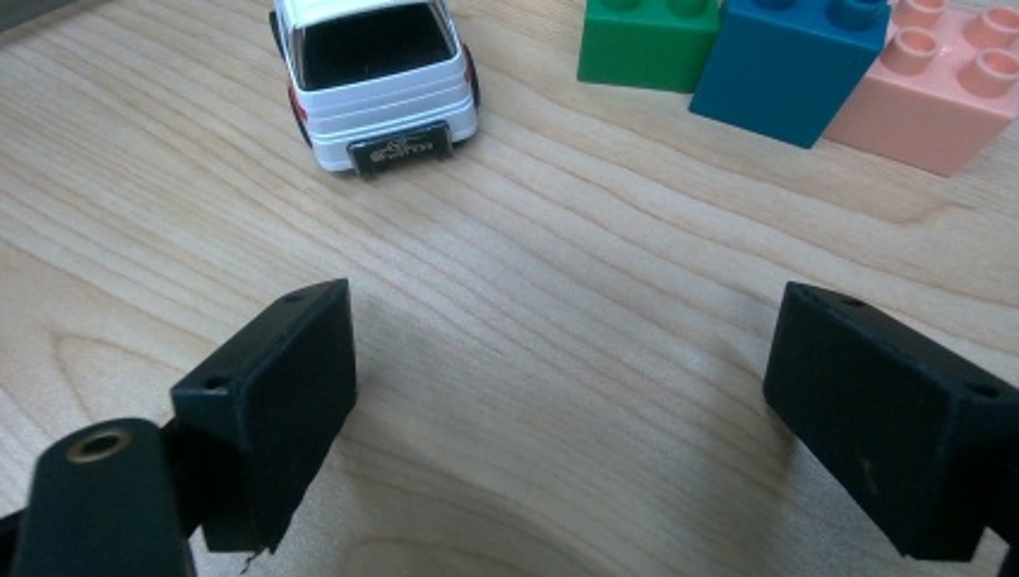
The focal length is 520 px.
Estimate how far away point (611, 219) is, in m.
0.119
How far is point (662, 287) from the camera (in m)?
0.111
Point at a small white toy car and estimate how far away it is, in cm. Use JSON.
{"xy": [376, 54], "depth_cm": 10.6}
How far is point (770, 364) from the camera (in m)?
0.097
